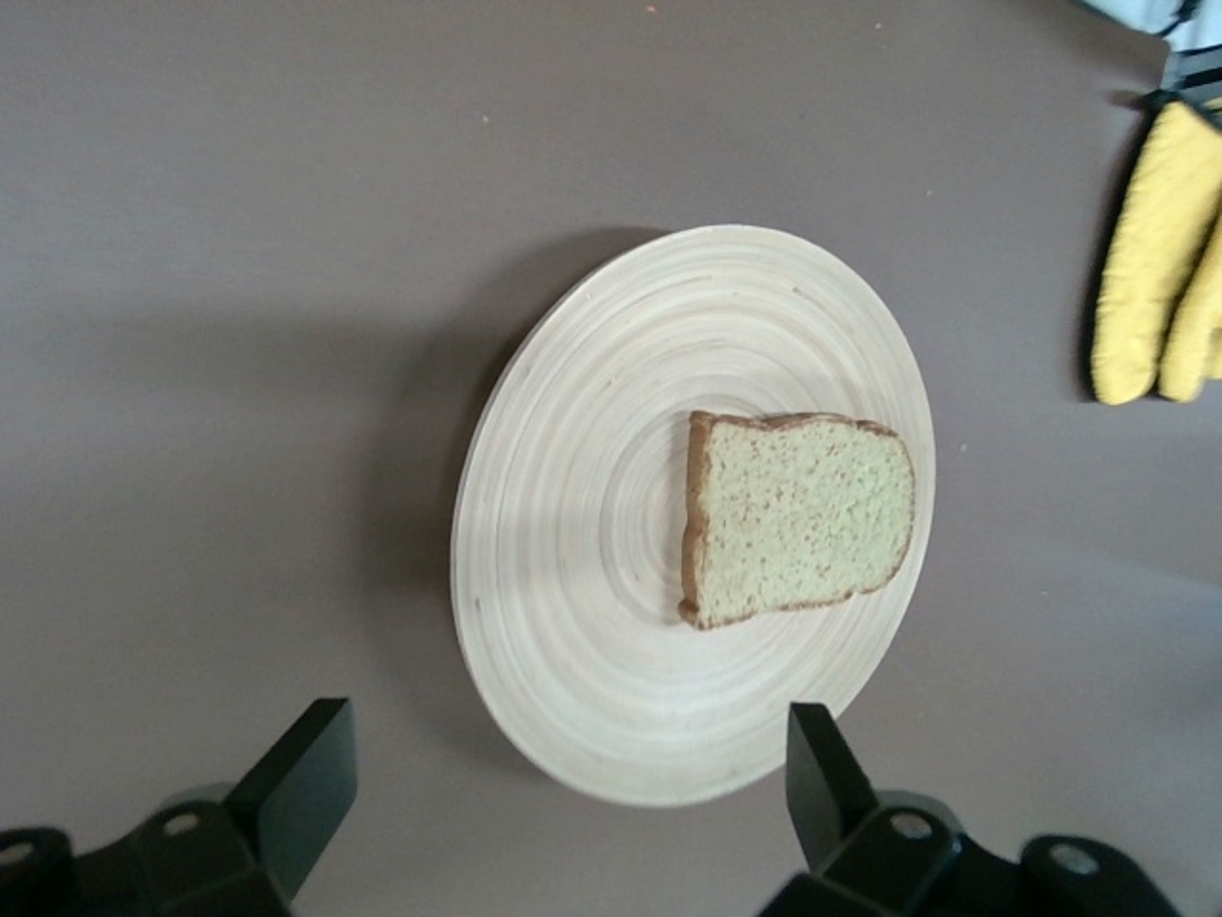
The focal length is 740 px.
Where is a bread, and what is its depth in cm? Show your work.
Location: (799, 497)
Opposite edges: (795, 609), (801, 416)
Span in the image = √((801 - 795)² + (609 - 416)²) = 193 px
Actual span ≈ 11.1 cm
Depth = focal length × actual span / span in the image = 740 × 11.1 / 193 = 42.6 cm
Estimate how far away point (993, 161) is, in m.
0.495
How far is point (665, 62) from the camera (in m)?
0.364
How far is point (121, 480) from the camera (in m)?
0.282
